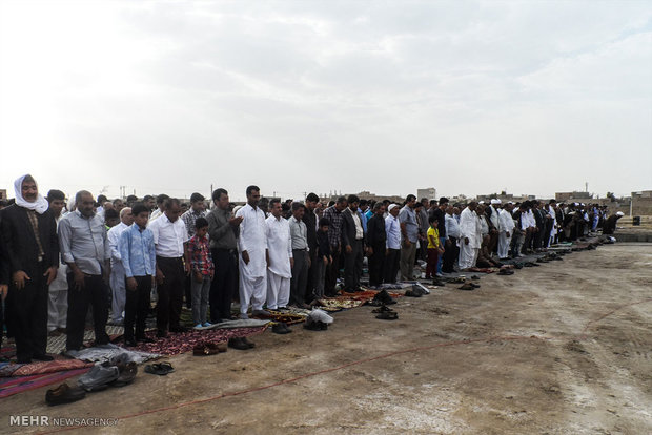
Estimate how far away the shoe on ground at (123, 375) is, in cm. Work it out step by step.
Edge pixels: (112, 385), (136, 364)
Real size: about 28.9 cm
Size in pixels = sqrt((136 - 112)^2 + (385 - 364)^2) = 32 px
Focal length: about 470 px
Depth = focal length * real size / size in pixels = 470 * 28.9 / 32 = 424.5 cm
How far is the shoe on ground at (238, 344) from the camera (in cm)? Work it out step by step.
Edge pixels: (227, 343), (253, 343)
Real size: about 29.3 cm
Size in pixels = 253 - 227 = 26 px
Depth = focal length * real size / size in pixels = 470 * 29.3 / 26 = 529.7 cm
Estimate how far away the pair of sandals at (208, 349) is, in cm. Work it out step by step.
Edge pixels: (192, 349), (227, 347)
Real size: about 38.2 cm
Size in pixels = sqrt((227 - 192)^2 + (349 - 347)^2) = 35 px
Depth = focal length * real size / size in pixels = 470 * 38.2 / 35 = 513.0 cm
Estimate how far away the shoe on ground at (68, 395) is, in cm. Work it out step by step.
Edge pixels: (44, 397), (86, 391)
Real size: about 34.0 cm
Size in pixels = sqrt((86 - 44)^2 + (397 - 391)^2) = 42 px
Depth = focal length * real size / size in pixels = 470 * 34.0 / 42 = 380.5 cm
